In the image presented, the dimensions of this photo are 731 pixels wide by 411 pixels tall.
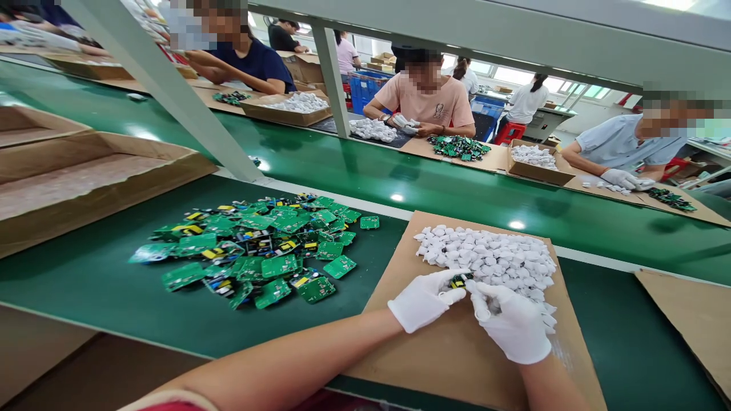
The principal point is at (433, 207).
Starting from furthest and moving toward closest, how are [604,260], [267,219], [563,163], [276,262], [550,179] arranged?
1. [563,163]
2. [550,179]
3. [604,260]
4. [267,219]
5. [276,262]

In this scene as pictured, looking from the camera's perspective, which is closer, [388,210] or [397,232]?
[397,232]

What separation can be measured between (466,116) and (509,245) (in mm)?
976

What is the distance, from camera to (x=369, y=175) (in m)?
1.136

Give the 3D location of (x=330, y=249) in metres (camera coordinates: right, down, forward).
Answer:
(-0.198, 0.107, 0.340)

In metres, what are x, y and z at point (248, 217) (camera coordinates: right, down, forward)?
(-0.336, 0.023, 0.323)

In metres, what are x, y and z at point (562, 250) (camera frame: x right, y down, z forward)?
(0.350, 0.154, 0.481)

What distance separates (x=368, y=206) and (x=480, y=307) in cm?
37.2

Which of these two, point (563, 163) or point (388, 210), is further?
point (563, 163)

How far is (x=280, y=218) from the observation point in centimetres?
34.6

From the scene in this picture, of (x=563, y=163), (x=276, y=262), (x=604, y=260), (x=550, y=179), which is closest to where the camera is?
(x=276, y=262)

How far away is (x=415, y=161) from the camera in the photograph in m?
0.785

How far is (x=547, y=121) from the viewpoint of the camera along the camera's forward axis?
2.948m

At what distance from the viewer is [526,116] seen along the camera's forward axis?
2.539 metres

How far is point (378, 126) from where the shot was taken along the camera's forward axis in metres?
0.771

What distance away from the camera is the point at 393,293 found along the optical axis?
0.318 meters

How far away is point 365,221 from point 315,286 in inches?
7.23

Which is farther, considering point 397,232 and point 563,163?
point 563,163

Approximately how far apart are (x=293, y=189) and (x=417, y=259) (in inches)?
15.72

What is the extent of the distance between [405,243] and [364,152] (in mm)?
652

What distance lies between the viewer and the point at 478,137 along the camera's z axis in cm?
282.8

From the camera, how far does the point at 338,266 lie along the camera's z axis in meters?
0.326

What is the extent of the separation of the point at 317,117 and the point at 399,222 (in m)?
0.820
